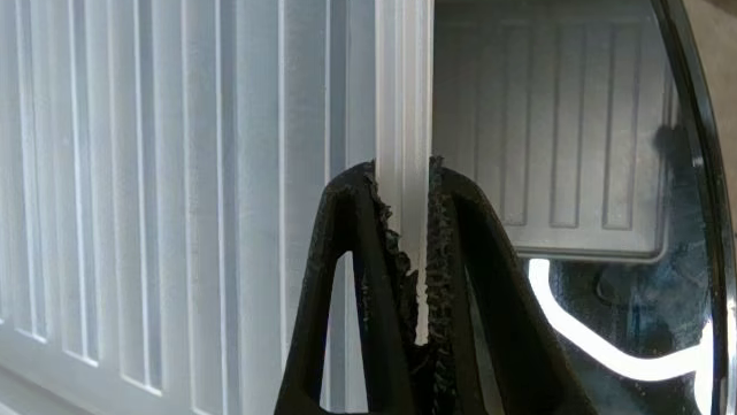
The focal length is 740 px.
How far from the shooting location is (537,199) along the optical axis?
0.31 meters

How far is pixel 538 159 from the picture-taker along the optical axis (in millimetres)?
305

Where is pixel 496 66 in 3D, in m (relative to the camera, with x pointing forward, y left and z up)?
(0.307, -0.051, 0.058)

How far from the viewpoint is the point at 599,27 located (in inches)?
11.56

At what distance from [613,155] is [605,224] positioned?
0.090 ft

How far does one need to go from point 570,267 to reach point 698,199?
5.4 centimetres

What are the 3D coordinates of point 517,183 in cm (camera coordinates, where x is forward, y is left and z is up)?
(30.9, -6.0, 1.0)

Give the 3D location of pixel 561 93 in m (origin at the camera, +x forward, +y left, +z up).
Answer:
(0.300, -0.075, 0.045)

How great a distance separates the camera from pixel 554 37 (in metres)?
0.30

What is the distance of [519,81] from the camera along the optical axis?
0.30 meters

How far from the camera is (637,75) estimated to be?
293mm

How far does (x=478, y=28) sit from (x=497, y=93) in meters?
0.03

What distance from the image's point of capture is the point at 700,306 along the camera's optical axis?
295mm

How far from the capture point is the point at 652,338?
0.989ft

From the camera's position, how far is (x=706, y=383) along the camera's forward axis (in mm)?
298
